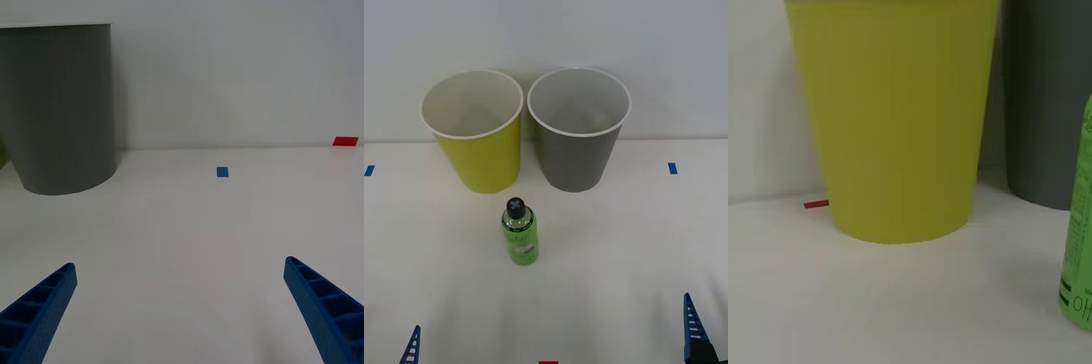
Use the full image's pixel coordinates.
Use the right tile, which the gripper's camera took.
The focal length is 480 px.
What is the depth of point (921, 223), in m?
0.473
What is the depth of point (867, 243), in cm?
48.9
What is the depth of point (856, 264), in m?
0.453
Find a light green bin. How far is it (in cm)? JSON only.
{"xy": [897, 105], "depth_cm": 40.5}
